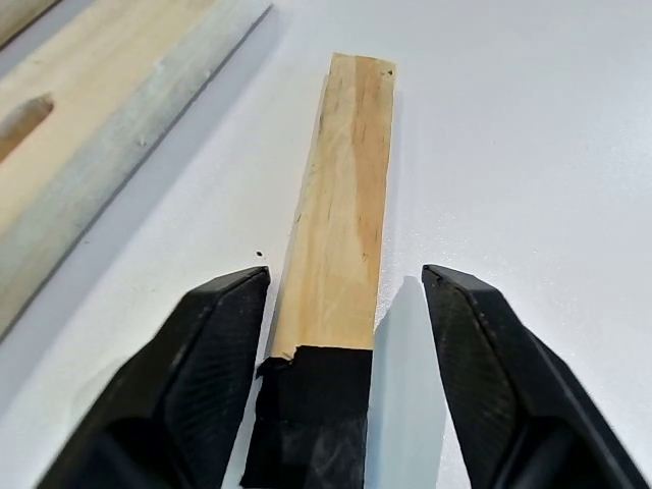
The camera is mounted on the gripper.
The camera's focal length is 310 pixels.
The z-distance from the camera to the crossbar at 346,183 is 4 in.
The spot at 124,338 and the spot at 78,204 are 2 in apart.
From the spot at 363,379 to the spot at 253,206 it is 3 in.
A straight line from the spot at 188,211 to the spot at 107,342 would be 2 in long.
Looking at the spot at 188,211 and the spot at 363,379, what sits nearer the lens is the spot at 363,379.
